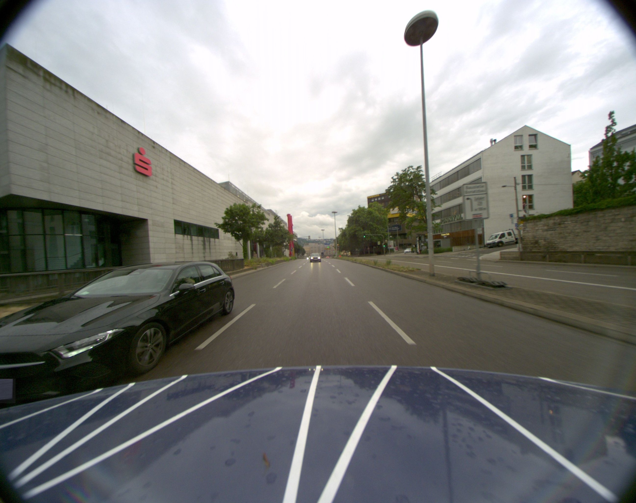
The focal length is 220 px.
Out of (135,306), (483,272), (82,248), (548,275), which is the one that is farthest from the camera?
(82,248)

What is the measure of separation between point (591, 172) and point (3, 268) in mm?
46040

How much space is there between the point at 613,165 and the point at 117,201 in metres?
42.3

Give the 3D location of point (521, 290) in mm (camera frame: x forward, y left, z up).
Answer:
(6746, -6105, -1089)

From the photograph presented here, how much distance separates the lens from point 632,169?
61.9 feet

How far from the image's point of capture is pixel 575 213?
17959 mm

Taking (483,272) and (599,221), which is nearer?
(483,272)

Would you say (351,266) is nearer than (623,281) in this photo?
No

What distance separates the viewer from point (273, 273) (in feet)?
55.9

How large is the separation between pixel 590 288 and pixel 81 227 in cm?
2819

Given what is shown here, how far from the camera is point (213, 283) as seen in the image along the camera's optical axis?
5240 mm

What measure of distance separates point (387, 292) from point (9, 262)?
2168 centimetres

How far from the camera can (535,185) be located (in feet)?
121

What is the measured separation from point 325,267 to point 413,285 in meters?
11.0

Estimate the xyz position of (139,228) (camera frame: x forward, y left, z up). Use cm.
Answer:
(1991, 1606, 228)

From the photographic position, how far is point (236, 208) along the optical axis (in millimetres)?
27134

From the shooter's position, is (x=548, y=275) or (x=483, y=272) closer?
(x=548, y=275)

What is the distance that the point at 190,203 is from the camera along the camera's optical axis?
26118 millimetres

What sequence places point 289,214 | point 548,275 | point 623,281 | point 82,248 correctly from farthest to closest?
point 289,214, point 82,248, point 548,275, point 623,281

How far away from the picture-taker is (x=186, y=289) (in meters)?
4.29

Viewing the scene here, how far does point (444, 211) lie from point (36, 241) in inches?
2329

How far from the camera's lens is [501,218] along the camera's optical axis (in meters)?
37.2

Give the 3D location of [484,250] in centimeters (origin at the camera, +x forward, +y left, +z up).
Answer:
(2934, -2173, 51)
